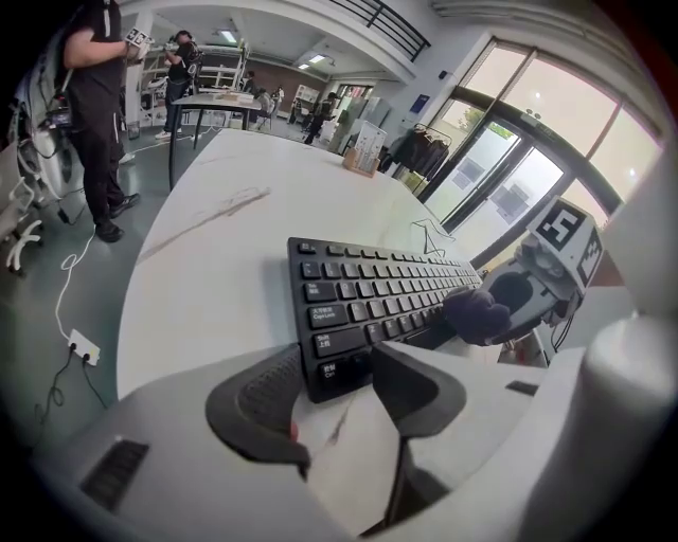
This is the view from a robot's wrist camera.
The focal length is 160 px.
Which is farther out, point (197,211) or point (212,156)? Answer: Point (212,156)
Depth of the cloth at (477,317) from the viewer? Answer: 12.2 cm
How far off is point (382,309) from whoever took this picture? Answer: 13.4 cm
How much distance lies between point (262,190) and the cloth at (477,317), point to point? Answer: 29.8 cm
From where this photo was taken, how far away is point (360,325)? Answer: 11.8 cm
What's the length of the vector from point (212,156) to point (375,320)? Answer: 35.0 cm
Of point (262,190) and point (196,232), which has the smaller depth? Answer: Point (196,232)
What's the camera depth reading for point (375,320)? Answer: 12.7 cm
